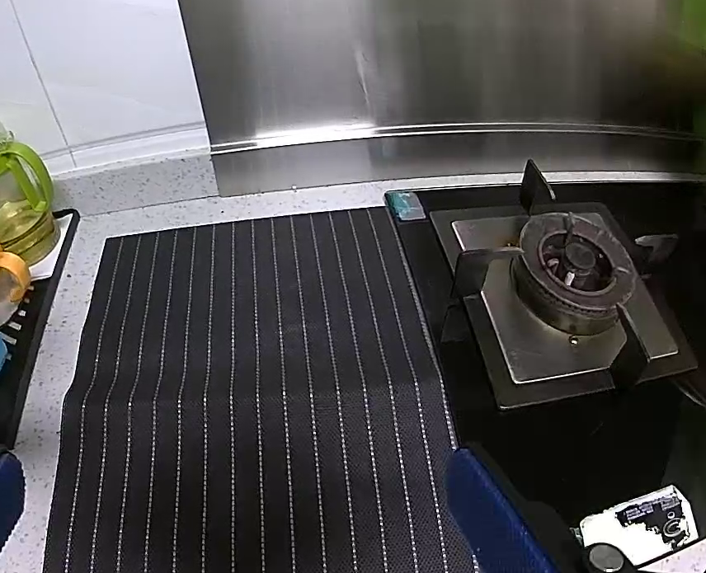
- Looking at this photo, is the point at (482, 153) farther from the camera than the point at (65, 434)?
- yes
- The point at (20, 534) and the point at (180, 349): which one is nearer to the camera?
- the point at (20, 534)
- Assess if the point at (317, 523) is at a larger distance from the camera than the point at (114, 147).
- no
- How far away from the viewer does the point at (239, 307) sit?
- 17 inches
- Not the pixel distance, the real one: how far is the point at (239, 307) from the point at (20, 534)?
- 11 inches
- Find the distance between the point at (180, 349) and the point at (317, 523).
- 7 inches
